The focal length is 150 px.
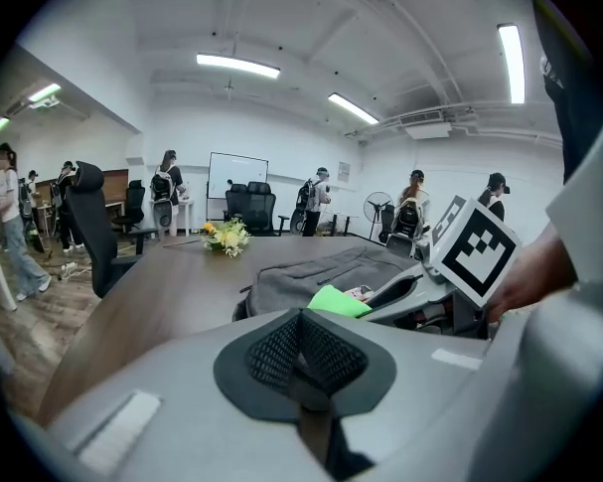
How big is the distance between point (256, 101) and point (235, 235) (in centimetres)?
356.7

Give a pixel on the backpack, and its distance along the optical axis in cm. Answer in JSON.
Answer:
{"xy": [297, 269], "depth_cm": 34.9}

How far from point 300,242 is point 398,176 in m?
3.890

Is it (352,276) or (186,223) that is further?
(186,223)

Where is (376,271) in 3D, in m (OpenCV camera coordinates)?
(0.203, 0.083, 0.377)

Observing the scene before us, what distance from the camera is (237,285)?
13.31 inches

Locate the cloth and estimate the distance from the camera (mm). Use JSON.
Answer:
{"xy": [337, 301], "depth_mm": 190}

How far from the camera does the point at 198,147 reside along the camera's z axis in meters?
2.290

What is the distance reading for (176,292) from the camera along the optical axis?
0.849 ft

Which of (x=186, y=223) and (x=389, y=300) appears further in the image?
(x=186, y=223)

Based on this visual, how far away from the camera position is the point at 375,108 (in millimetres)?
2477

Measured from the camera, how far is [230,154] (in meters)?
2.511

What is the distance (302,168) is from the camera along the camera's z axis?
345.1 cm

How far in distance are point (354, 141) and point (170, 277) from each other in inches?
200.08

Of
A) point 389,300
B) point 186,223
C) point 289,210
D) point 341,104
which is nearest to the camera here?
point 389,300

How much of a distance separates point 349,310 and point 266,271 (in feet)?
0.583

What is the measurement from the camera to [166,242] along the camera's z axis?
19.18 inches

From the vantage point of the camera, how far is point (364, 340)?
66 mm

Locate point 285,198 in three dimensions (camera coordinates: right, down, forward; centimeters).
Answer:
(-38.6, -104.7, 355.8)
